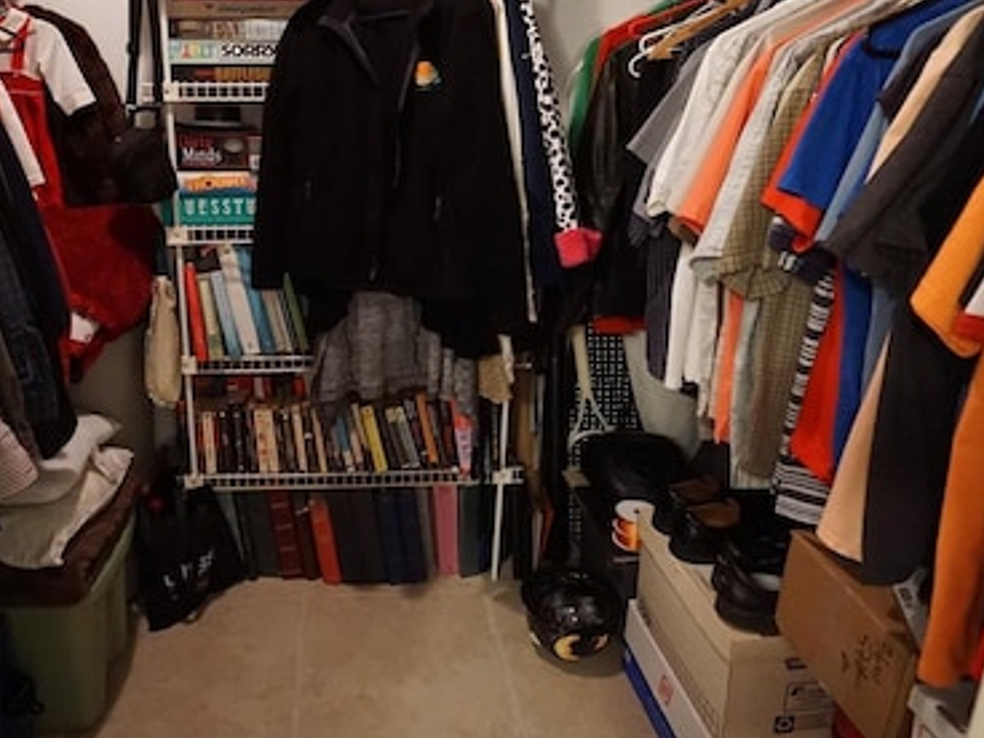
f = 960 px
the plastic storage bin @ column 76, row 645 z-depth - 1.795 metres
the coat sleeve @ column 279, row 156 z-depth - 1.947 metres
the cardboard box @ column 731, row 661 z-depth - 1.587 metres
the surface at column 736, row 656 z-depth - 1.584 metres
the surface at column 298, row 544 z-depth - 2.308 metres
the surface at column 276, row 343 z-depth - 2.158 metres
